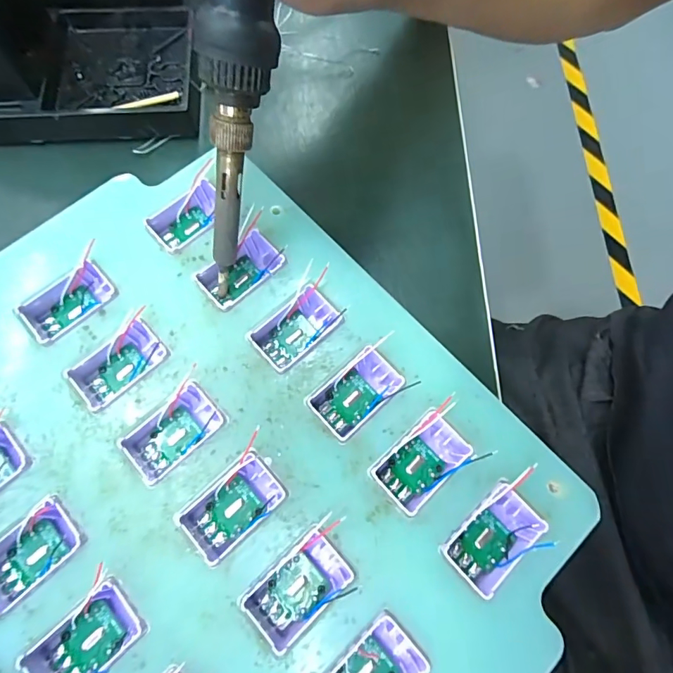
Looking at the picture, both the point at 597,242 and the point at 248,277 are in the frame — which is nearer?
the point at 248,277

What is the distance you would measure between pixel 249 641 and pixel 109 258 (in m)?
0.140

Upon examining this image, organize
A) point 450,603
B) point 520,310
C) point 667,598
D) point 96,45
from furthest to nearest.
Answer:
point 520,310 > point 667,598 > point 96,45 > point 450,603

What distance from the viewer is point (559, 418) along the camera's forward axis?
1.110ft

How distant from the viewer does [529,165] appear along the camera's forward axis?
1143 mm

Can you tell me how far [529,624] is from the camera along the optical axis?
5.26 inches

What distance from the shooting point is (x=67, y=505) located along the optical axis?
0.140 metres

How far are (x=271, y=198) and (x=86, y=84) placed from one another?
132 mm

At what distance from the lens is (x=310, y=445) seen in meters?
0.148

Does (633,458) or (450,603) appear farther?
(633,458)

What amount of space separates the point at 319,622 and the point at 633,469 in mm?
273

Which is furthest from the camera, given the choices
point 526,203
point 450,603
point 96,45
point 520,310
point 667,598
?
point 526,203

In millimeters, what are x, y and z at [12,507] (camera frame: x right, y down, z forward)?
(-102, 54, 139)

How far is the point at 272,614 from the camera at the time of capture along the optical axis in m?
0.139

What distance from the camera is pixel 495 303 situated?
105.2 centimetres

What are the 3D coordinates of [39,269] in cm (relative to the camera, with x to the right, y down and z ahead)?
(-11.2, -2.5, 16.5)

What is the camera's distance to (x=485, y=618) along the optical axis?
0.434ft

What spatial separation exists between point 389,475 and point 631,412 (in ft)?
0.845

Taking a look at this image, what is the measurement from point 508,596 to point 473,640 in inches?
0.65

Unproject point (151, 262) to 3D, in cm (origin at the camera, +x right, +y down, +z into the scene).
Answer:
(-7.1, -2.8, 16.9)

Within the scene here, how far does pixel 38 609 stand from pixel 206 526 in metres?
0.051

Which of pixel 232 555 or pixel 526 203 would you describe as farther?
pixel 526 203

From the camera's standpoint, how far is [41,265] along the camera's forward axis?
0.166 metres
